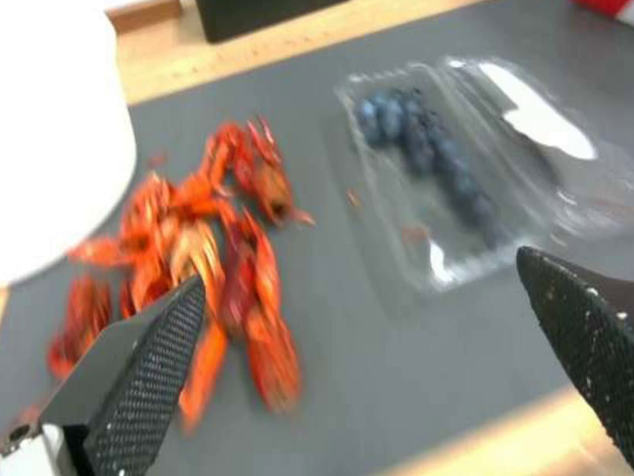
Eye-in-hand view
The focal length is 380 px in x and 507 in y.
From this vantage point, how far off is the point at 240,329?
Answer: Approx. 10.1 in.
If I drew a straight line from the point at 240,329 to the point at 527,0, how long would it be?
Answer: Approx. 19.2 in.
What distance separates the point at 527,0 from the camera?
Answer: Approx. 19.0 in.
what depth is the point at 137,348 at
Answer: Approx. 3.4 in.
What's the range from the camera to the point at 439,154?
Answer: Approx. 13.3 in.
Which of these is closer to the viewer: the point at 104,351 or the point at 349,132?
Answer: The point at 104,351.
